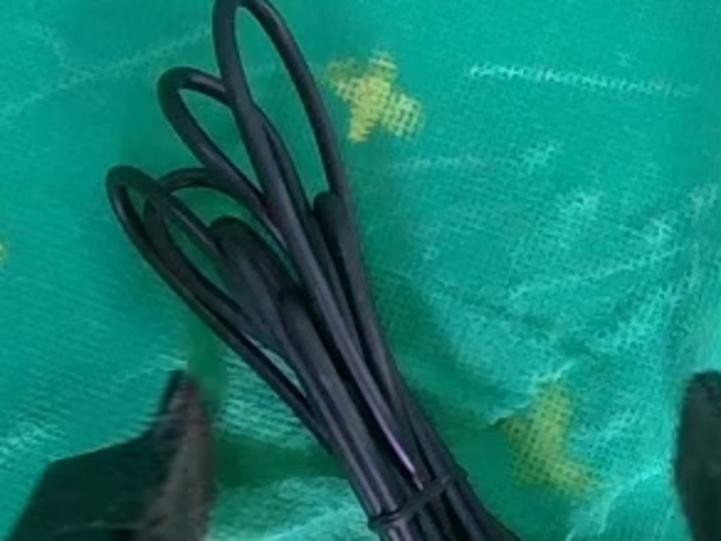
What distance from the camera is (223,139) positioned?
0.172 meters

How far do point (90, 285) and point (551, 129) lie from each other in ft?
0.256

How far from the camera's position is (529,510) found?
16.4cm

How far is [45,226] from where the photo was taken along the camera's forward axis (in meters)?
0.170

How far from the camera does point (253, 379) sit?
16.7cm

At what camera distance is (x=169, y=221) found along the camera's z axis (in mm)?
167

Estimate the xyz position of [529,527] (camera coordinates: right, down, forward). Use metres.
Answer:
(0.026, 0.040, 0.164)

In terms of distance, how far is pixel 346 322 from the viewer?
0.517 ft

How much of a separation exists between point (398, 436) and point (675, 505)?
0.048 m

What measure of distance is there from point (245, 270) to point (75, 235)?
0.030 meters

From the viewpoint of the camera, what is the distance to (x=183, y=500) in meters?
0.135

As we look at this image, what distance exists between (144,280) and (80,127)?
0.086ft

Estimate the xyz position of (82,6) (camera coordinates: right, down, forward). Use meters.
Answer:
(-0.044, -0.041, 0.176)

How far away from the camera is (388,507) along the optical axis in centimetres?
15.3

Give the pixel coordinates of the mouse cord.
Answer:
(356, 386)
